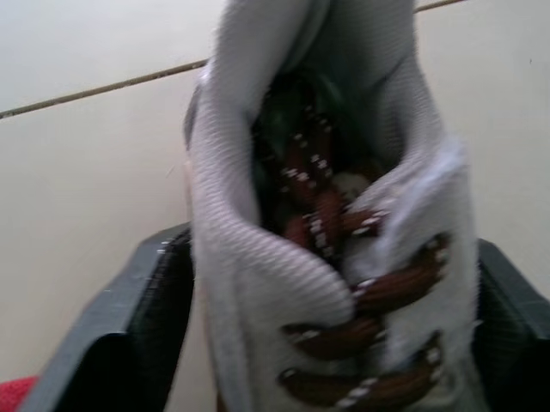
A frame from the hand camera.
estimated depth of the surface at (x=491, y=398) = 6.7 cm
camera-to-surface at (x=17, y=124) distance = 12.1 cm
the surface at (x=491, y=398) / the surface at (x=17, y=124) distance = 16.2 cm
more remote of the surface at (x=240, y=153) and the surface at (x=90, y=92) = the surface at (x=90, y=92)
